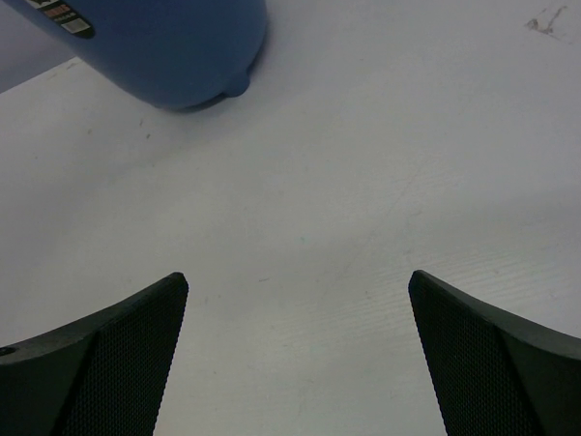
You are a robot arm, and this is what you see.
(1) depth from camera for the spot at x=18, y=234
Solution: 51.2 centimetres
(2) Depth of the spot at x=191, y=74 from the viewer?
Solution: 39.7 centimetres
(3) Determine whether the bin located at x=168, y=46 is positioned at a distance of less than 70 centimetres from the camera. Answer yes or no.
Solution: Yes
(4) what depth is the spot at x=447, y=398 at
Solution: 11.1 centimetres
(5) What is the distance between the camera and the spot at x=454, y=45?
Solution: 36.3 centimetres
